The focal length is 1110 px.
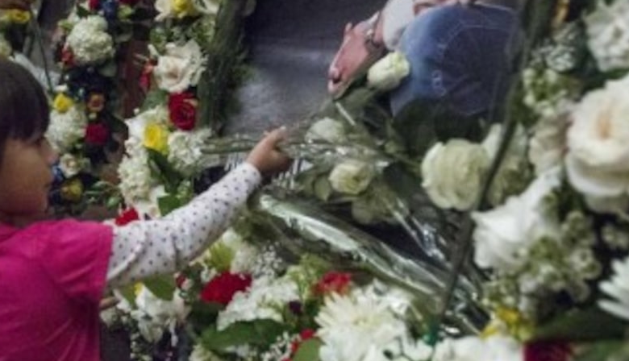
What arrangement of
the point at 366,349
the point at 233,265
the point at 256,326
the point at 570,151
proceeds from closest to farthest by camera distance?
the point at 570,151 → the point at 366,349 → the point at 256,326 → the point at 233,265

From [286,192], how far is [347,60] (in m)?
0.23

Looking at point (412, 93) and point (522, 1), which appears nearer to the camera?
point (522, 1)

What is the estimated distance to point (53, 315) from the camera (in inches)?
65.6

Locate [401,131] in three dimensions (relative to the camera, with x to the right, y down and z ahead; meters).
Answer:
(0.12, -0.07, 1.47)

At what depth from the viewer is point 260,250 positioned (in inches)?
72.0

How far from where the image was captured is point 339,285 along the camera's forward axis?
5.01 feet

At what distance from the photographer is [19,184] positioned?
1677 mm

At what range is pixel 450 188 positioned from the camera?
4.10 feet

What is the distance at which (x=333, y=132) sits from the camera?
1663 mm

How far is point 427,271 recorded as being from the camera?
1422 millimetres

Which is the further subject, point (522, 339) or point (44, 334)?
point (44, 334)

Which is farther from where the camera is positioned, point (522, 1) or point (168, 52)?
point (168, 52)

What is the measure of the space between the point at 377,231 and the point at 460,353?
0.48 meters

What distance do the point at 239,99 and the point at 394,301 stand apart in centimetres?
83

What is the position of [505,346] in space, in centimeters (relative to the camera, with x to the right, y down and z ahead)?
(18, 16, 107)

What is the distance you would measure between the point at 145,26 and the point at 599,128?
2.66 meters

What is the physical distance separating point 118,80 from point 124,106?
0.28ft

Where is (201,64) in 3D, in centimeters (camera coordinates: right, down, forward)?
(-23, -23, 224)

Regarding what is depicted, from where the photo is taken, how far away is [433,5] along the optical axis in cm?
154

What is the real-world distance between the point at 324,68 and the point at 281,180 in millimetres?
207

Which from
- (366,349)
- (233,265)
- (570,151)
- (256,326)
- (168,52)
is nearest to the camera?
(570,151)

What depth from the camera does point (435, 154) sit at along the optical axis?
4.22 ft
